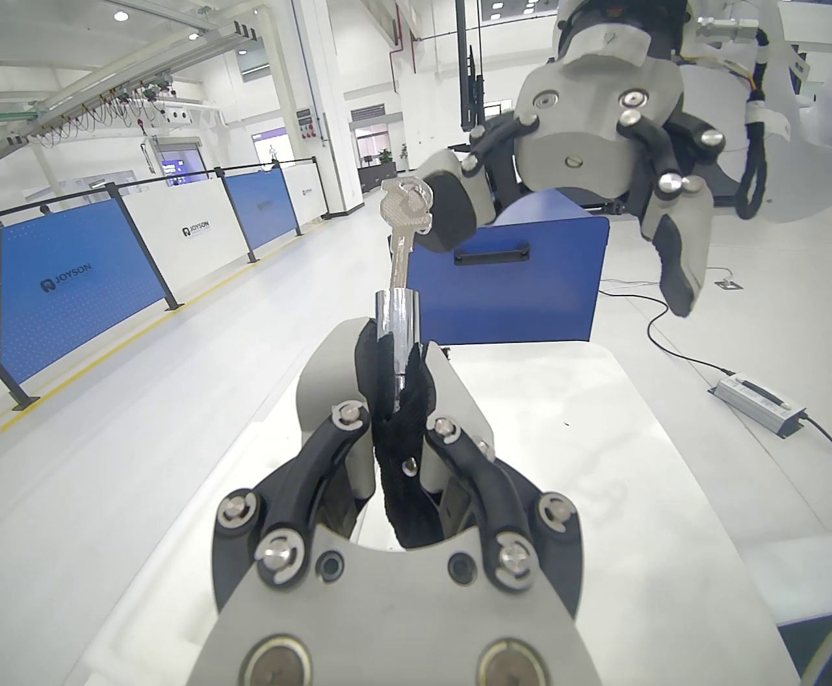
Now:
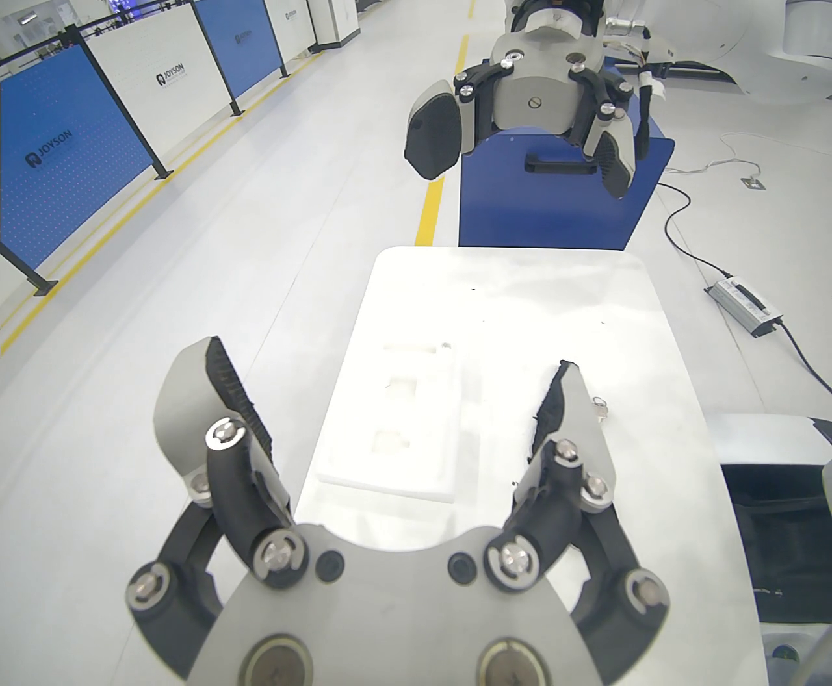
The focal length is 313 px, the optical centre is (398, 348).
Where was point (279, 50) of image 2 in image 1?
[295, 216]
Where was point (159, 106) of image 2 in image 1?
[181, 252]
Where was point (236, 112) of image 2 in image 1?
[253, 260]
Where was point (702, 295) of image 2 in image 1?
[709, 397]
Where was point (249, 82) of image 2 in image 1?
[267, 238]
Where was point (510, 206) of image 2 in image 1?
[451, 303]
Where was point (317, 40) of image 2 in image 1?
[328, 210]
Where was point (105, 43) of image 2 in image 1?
[140, 200]
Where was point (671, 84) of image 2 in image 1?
[626, 219]
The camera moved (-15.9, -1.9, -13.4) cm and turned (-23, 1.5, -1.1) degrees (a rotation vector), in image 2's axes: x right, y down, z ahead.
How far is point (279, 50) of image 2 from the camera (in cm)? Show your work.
Same point in image 1: (295, 216)
Lens distortion: too large to triangulate
Depth: about 402.1 cm
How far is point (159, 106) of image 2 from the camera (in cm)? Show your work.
Same point in image 1: (181, 252)
Lens distortion: too large to triangulate
Depth: about 262.8 cm
